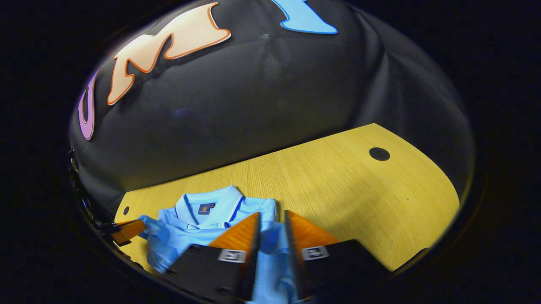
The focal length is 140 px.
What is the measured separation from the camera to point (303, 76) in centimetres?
24.9

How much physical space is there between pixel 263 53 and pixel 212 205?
0.365 metres

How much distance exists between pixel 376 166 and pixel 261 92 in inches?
11.94

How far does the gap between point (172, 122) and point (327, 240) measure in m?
0.349

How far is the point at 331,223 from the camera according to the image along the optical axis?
161 mm

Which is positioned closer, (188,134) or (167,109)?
(167,109)

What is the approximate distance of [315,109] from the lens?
1.023ft

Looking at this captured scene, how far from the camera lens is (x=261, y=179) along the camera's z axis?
0.910 ft

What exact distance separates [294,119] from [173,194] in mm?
393

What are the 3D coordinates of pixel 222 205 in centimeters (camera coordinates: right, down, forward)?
(-8.9, 10.5, 22.2)

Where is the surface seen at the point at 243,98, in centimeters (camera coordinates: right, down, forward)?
(-5.7, -13.4, 25.4)

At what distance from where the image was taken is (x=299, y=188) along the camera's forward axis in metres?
0.235

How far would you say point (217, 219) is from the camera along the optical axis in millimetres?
196

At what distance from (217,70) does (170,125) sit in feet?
0.561

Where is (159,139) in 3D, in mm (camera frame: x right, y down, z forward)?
(-275, -46, 248)

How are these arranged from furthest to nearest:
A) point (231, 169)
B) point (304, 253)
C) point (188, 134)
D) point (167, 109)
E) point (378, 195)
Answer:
point (231, 169), point (188, 134), point (167, 109), point (378, 195), point (304, 253)

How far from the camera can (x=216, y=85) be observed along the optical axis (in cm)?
22.1

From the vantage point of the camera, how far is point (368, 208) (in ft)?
0.516

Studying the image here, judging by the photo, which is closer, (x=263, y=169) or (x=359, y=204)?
(x=359, y=204)

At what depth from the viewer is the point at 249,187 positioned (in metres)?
0.264

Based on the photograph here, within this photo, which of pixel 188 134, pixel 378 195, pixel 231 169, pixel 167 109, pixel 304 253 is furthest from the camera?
pixel 231 169

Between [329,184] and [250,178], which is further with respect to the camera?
[250,178]

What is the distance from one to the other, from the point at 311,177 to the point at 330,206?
80 mm
